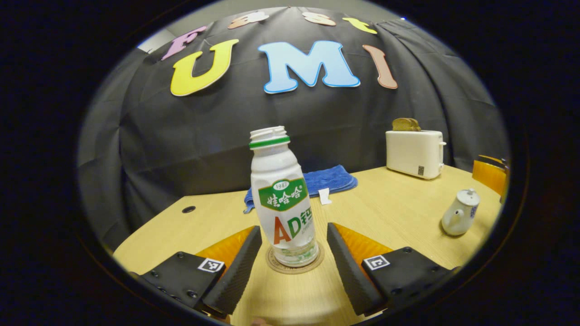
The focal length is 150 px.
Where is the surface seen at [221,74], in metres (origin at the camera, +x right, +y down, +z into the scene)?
(-0.255, -0.383, 0.385)

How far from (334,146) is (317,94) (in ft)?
0.72

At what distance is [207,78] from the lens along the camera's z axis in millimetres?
381

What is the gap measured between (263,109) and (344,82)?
323 millimetres

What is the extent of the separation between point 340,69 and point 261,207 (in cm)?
59.2

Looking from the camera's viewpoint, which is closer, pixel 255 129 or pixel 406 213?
pixel 406 213

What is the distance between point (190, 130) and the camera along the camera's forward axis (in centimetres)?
43.7

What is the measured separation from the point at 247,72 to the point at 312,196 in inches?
20.58

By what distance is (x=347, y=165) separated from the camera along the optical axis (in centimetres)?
50.9

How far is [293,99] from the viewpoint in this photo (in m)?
0.44

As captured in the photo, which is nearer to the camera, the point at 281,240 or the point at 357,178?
the point at 281,240

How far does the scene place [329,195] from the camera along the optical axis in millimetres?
375

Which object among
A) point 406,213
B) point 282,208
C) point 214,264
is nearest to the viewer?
point 214,264

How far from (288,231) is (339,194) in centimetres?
27.9

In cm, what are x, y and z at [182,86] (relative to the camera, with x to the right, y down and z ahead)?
(-44.2, -37.0, 37.4)

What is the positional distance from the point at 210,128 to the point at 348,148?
1.663 feet

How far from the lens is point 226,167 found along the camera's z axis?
0.48 metres

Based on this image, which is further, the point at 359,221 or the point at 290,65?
the point at 290,65

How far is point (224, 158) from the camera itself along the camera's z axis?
471mm

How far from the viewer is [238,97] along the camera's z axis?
0.43 meters

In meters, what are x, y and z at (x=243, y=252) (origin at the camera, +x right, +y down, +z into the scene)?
(-0.038, 0.079, 0.093)

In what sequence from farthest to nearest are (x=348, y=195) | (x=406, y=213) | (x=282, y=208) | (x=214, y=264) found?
(x=348, y=195) → (x=406, y=213) → (x=282, y=208) → (x=214, y=264)

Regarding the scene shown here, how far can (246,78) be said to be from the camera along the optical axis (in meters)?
0.41
